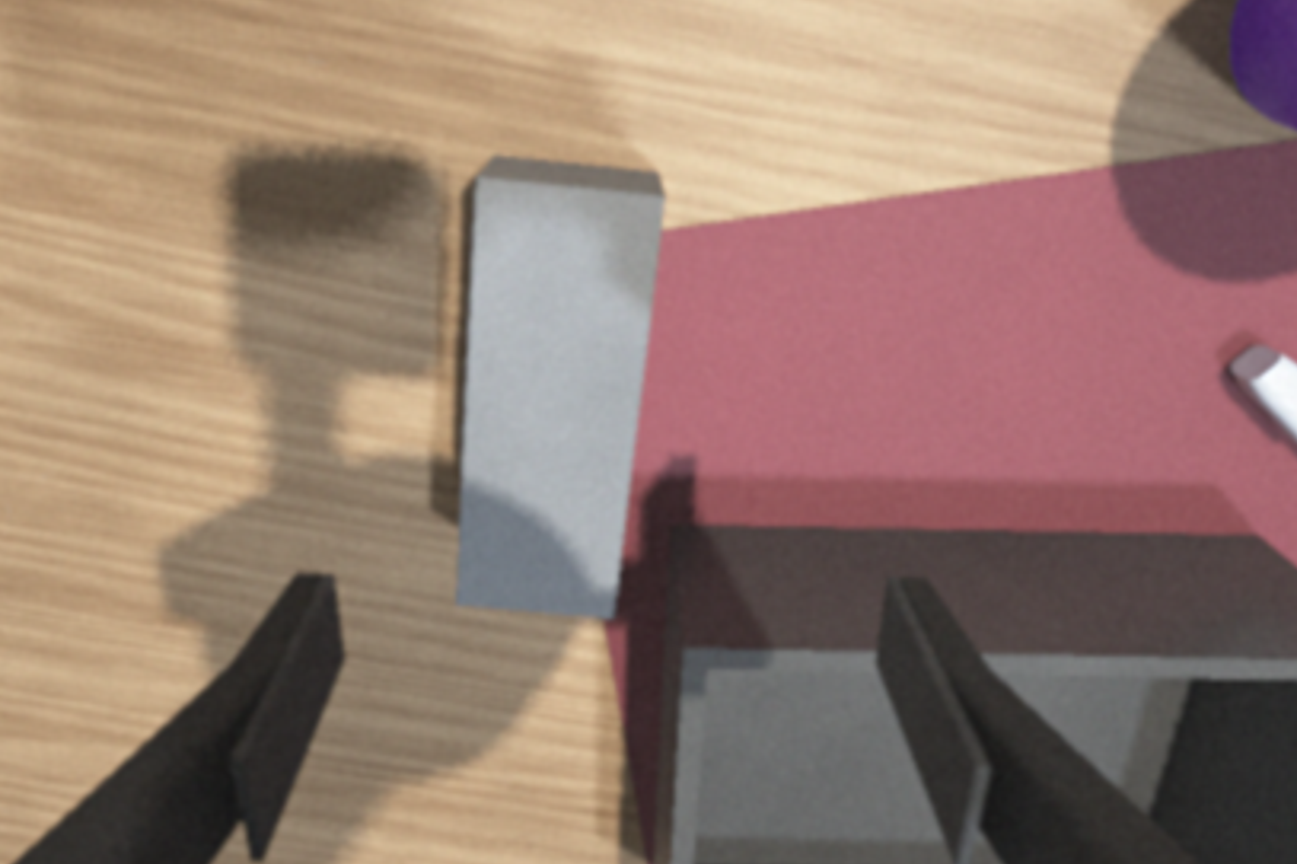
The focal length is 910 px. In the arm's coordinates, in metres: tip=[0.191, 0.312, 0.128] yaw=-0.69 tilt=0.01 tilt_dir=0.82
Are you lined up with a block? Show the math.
Block: at (552, 380)
Where the gripper would land: (611, 402)
Error right in the picture ≈ -0.012 m
Error up in the picture ≈ 0.005 m
Picture right, in the arm's axes = (cos(yaw), sin(yaw)) = (cos(-0.69), sin(-0.69)) = (0.771, -0.637)
Picture up, in the arm's axes = (-sin(yaw), cos(yaw)) = (0.637, 0.771)
Move = error right × picture right + error up × picture up = -0.012 × (0.771, -0.637) + 0.005 × (0.637, 0.771) = (-0.006, 0.011) m
New position = tip + move = (0.191, 0.312) + (-0.006, 0.011) = (0.185, 0.323) m
Length of the move = √((-0.006)² + 0.011²) = 0.013 m
Lined up (within 0.02 m)? 0.013 < 0.02, so yes
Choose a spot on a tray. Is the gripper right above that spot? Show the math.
Tray: at (849, 814)
Where the gripper would land: (611, 402)
Error right in the picture ≈ 0.072 m
Error up in the picture ≈ -0.145 m
Picture right, in the arm's axes = (cos(yaw), sin(yaw)) = (cos(-0.69), sin(-0.69)) = (0.771, -0.637)
Picture up, in the arm's axes = (-sin(yaw), cos(yaw)) = (0.637, 0.771)
Move = error right × picture right + error up × picture up = 0.072 × (0.771, -0.637) + (-0.145) × (0.637, 0.771) = (-0.037, -0.158) m
New position = tip + move = (0.191, 0.312) + (-0.037, -0.158) = (0.154, 0.154) m
Length of the move = √((-0.037)² + (-0.158)²) = 0.162 m
Lined up (within 0.02 m)? 0.162 ≥ 0.02, so no
